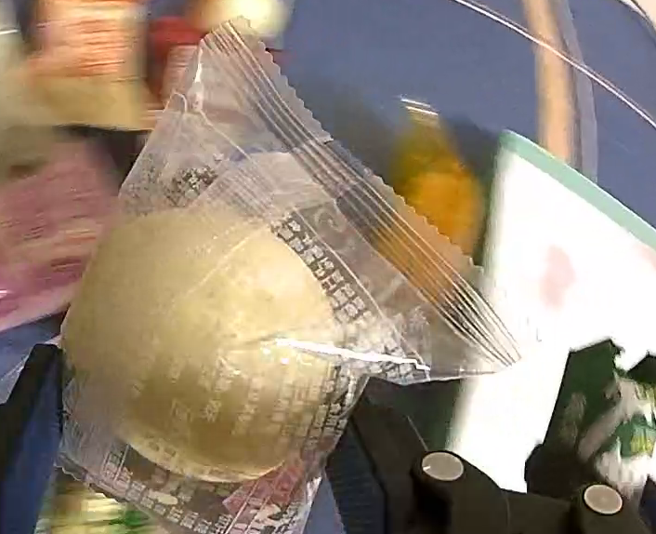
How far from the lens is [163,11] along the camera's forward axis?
0.26 meters

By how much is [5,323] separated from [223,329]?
0.365ft

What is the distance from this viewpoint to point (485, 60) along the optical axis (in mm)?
344

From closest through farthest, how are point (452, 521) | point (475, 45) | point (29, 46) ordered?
point (452, 521), point (29, 46), point (475, 45)

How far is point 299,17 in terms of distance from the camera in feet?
0.96

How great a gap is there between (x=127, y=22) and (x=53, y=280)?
118mm

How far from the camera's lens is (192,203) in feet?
0.34

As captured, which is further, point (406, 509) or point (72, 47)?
point (72, 47)

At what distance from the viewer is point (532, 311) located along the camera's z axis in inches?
11.50

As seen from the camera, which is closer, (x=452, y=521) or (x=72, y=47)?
(x=452, y=521)

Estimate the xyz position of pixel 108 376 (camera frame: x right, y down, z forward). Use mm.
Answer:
(-40, 21, 100)

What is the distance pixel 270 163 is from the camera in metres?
0.11

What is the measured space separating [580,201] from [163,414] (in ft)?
0.93

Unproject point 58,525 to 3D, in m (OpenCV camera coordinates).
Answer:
(-0.085, 0.090, 0.164)

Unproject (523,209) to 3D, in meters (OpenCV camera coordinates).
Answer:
(0.112, -0.029, 0.309)

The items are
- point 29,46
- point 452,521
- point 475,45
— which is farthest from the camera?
point 475,45

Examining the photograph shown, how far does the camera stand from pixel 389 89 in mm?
300

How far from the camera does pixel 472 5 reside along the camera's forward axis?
0.36 meters

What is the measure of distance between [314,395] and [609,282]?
0.29 m

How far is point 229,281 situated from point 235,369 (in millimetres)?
16

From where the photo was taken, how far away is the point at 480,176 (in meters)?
0.31

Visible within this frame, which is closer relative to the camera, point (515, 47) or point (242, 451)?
point (242, 451)

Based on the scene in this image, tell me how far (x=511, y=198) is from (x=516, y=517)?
24.9 centimetres
